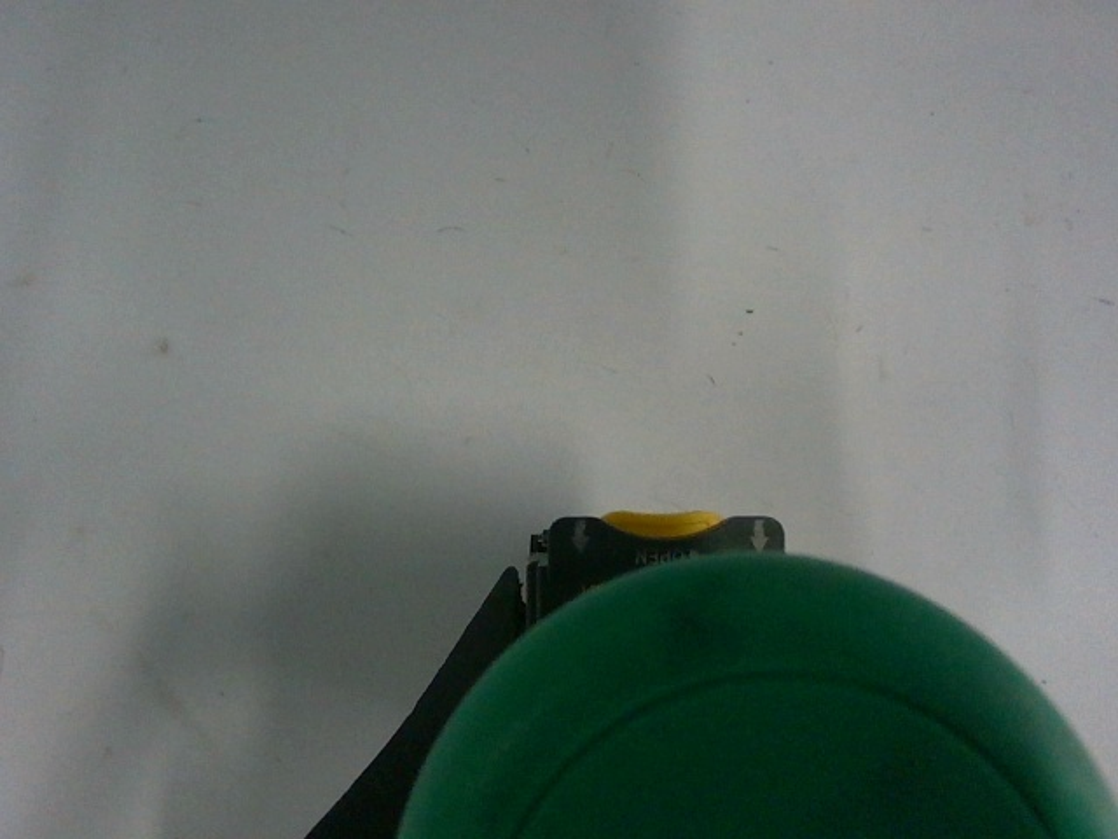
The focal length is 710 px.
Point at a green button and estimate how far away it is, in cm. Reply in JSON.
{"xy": [752, 717], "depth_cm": 5.6}
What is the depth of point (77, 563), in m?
0.108
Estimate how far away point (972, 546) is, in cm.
12.0
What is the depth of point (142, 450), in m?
0.111
